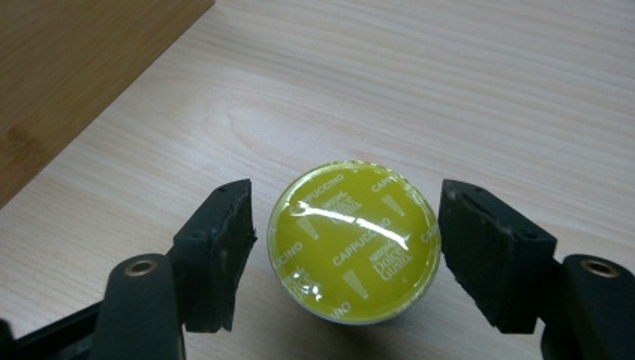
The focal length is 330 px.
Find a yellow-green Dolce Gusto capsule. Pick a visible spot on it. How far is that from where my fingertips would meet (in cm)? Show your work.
Where the fingertips would meet: at (342, 204), depth ≈ 11.2 cm
Yellow-green Dolce Gusto capsule: at (355, 237), depth ≈ 8.4 cm
Forward = object depth − fingertip depth = 8.4 − 11.2 = -2.8 cm
Right of the fingertips ≈ 0.1 cm
Down from the fingertips ≈ 0.6 cm
Total distance = √(forward² + right² + down²) = √((-2.8)² + 0.1² + 0.6²) = 2.9 cm
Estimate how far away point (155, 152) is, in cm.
15.7
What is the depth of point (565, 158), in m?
0.162
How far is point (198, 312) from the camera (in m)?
0.069
